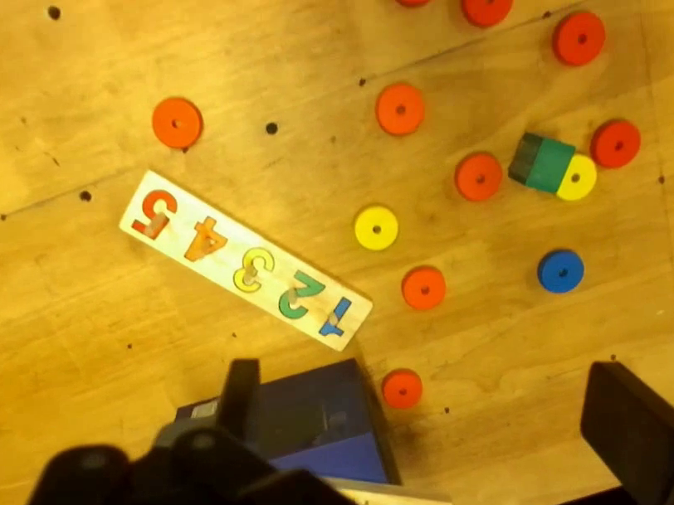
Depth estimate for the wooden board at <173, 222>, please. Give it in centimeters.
48.7 cm.
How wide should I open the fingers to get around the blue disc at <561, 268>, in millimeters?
39 mm.
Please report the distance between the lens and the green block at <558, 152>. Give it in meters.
0.450 m.
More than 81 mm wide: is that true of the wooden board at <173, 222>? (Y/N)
N.
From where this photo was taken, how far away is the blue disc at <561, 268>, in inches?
20.4 in.
